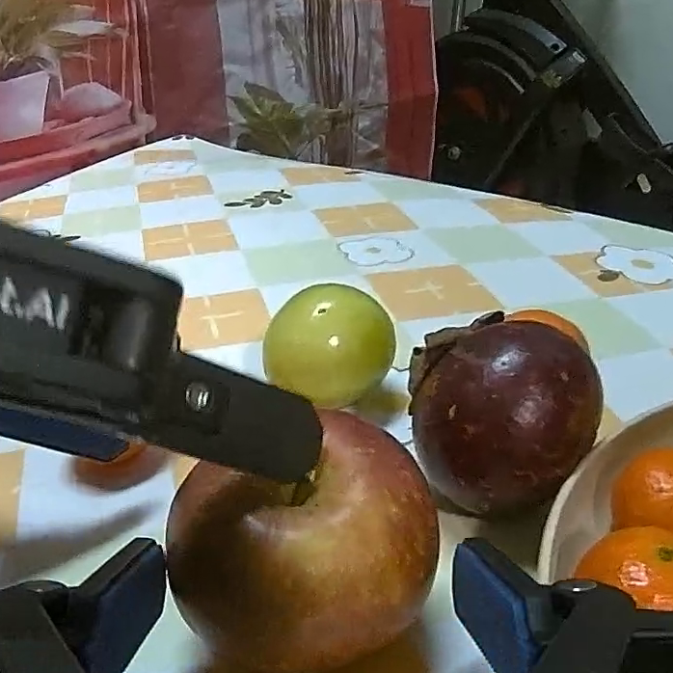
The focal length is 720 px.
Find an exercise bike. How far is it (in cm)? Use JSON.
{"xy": [568, 62], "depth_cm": 102.9}
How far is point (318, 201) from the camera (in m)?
0.481
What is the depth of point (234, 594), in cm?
13.3
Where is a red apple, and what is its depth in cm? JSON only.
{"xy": [304, 546], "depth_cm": 13.2}
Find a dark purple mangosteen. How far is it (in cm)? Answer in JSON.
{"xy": [504, 416], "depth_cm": 19.2}
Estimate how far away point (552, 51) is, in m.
1.045
